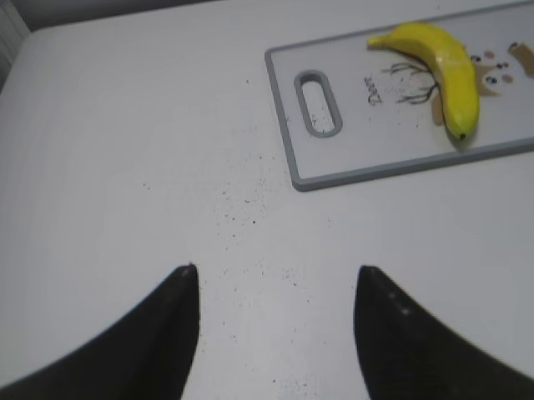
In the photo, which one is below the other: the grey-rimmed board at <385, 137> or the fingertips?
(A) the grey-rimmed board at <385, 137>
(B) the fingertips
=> (B) the fingertips
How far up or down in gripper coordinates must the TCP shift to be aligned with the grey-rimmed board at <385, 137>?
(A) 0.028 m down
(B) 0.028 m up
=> (A) 0.028 m down
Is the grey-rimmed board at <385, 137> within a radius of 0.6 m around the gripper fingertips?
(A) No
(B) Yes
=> (B) Yes
